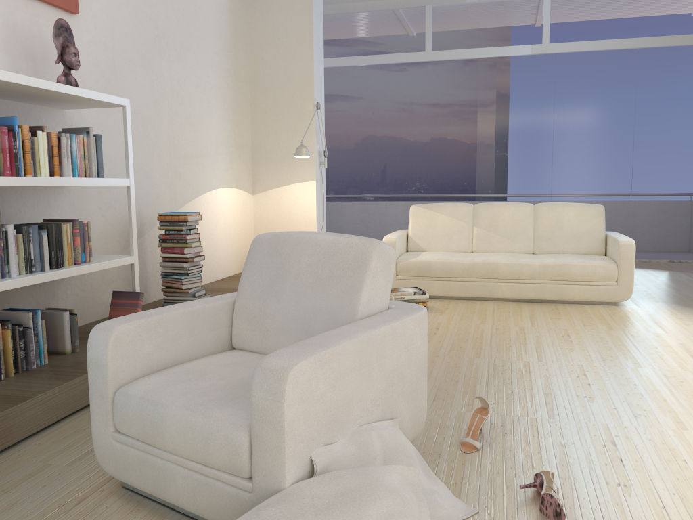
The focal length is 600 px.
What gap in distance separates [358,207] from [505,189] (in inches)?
103

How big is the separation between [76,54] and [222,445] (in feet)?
8.39

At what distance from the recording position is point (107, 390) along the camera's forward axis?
6.71ft

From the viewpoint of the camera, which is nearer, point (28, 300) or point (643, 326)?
point (28, 300)

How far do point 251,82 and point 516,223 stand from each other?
10.1ft

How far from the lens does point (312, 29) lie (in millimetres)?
6052

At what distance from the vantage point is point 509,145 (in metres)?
8.19

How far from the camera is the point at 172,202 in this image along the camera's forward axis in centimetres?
488

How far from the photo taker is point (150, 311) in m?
2.26

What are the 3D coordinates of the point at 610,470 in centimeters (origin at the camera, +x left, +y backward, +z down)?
(-96, -219, 77)

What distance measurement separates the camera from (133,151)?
436 centimetres

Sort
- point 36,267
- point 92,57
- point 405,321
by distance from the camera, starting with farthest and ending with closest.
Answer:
point 92,57
point 36,267
point 405,321

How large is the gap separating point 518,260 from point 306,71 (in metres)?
2.85

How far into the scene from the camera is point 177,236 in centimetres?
428

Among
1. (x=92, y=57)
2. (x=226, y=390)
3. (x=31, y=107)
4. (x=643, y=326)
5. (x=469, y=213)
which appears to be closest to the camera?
(x=226, y=390)

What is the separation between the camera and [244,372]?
2.09m

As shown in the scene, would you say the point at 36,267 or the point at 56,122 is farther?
the point at 56,122

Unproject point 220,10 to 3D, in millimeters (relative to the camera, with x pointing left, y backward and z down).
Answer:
(1180, -5612, -2332)

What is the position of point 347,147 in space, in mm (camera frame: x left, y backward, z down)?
(-22, -13293, -2481)

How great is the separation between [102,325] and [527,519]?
1.55 metres

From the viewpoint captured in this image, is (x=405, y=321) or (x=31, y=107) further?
(x=31, y=107)

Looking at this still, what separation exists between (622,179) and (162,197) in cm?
599

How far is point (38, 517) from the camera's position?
1.91 meters
